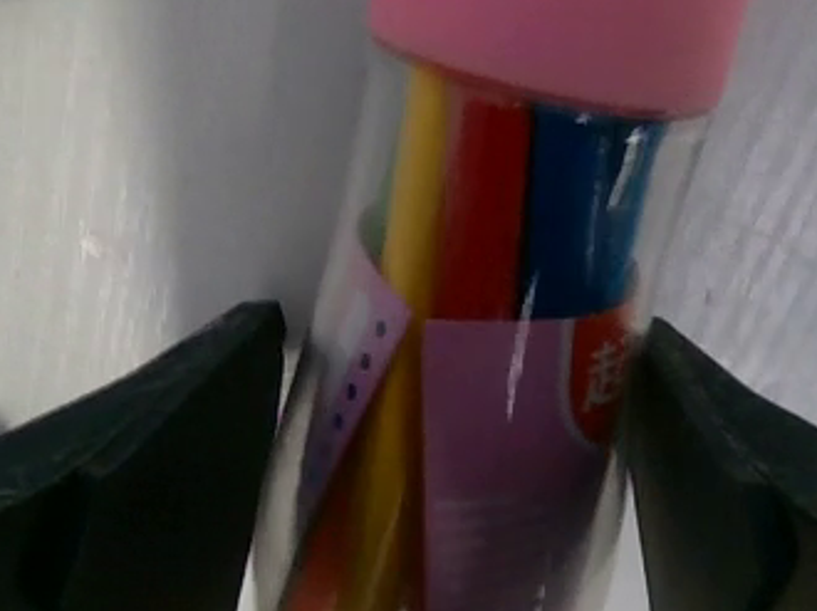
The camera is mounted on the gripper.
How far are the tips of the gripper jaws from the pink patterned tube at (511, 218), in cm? 4.7
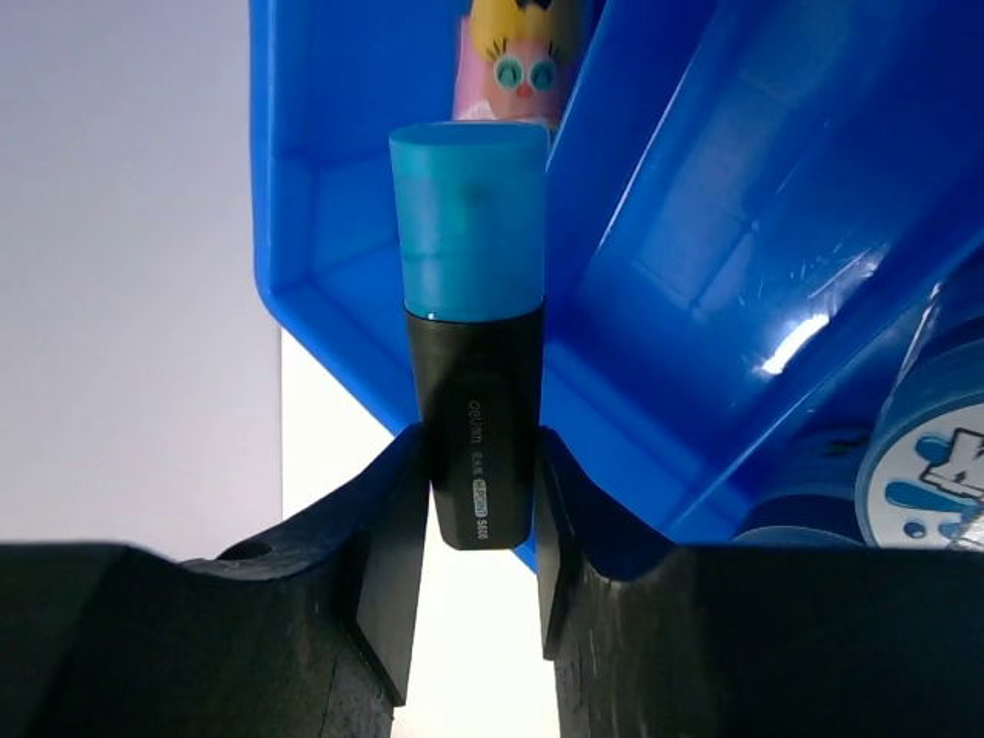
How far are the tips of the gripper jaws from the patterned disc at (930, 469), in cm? 9.3
